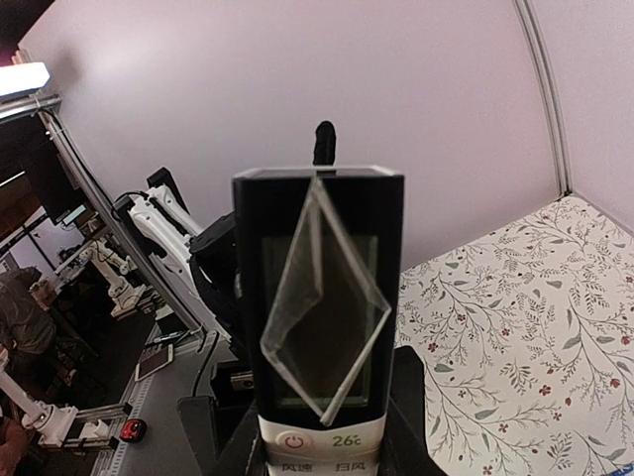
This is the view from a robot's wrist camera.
1. Which of these two is further from the camera: pixel 88,342, pixel 303,421?
Pixel 88,342
2. Find the depth of pixel 456,298.
59 cm
3. What is the depth value of pixel 86,316?
310 cm
4. Find which of pixel 50,182 and pixel 434,16 lies farther from the camera.
Pixel 50,182
